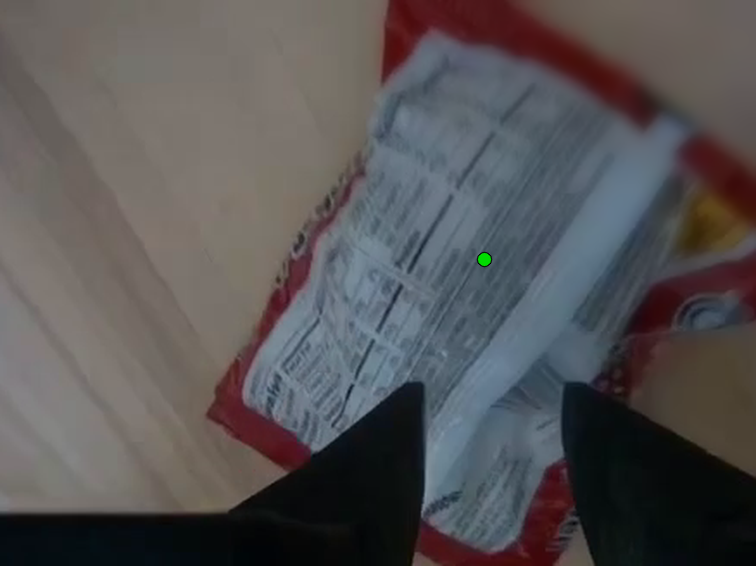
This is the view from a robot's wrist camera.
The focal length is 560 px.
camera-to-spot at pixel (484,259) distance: 0.119 m
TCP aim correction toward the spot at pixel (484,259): Left 0.003 m, then up 0.026 m
